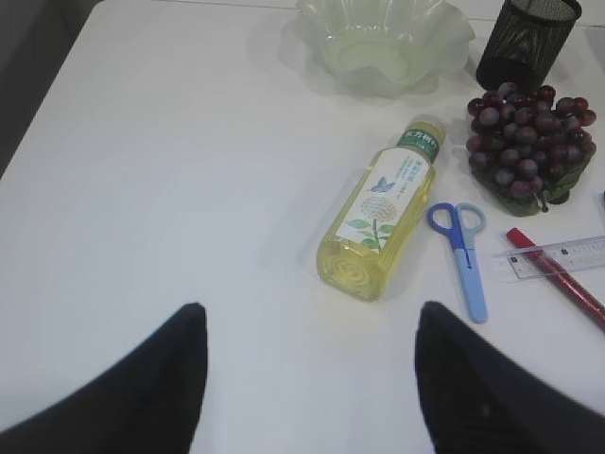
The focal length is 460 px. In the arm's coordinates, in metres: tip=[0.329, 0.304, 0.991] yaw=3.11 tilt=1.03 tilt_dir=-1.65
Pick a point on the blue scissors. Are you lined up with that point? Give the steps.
Blue scissors: at (461, 251)
Where the gripper would land if lowered straight down: below the image
Gap right in the image ~ 0.158 m
Gap up in the image ~ 0.181 m
Image right, in the arm's axes = (cos(yaw), sin(yaw)) = (cos(3.11), sin(3.11)) = (-1.000, 0.032)
Image up, in the arm's axes = (-sin(yaw), cos(yaw)) = (-0.032, -1.000)
Move = gap right * image right + gap up * image up = 0.158 * (-1.000, 0.032) + 0.181 * (-0.032, -1.000) = (-0.164, -0.176) m
Goal = tip + move = (0.329, 0.304) + (-0.164, -0.176) = (0.165, 0.128) m
Distance to move = sqrt((-0.164)**2 + (-0.176)**2) = 0.241 m
Lined up (within 0.02 m)? 0.241 >= 0.02, so no
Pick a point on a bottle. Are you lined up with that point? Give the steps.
Bottle: at (381, 219)
Where the gripper would land if lowered straight down: below the image
Gap right in the image ~ 0.074 m
Gap up in the image ~ 0.171 m
Image right, in the arm's axes = (cos(yaw), sin(yaw)) = (cos(3.11), sin(3.11)) = (-1.000, 0.032)
Image up, in the arm's axes = (-sin(yaw), cos(yaw)) = (-0.032, -1.000)
Move = gap right * image right + gap up * image up = 0.074 * (-1.000, 0.032) + 0.171 * (-0.032, -1.000) = (-0.079, -0.169) m
Goal = tip + move = (0.329, 0.304) + (-0.079, -0.169) = (0.250, 0.135) m
Distance to move = sqrt((-0.079)**2 + (-0.169)**2) = 0.187 m
Lined up (within 0.02 m)? 0.187 >= 0.02, so no
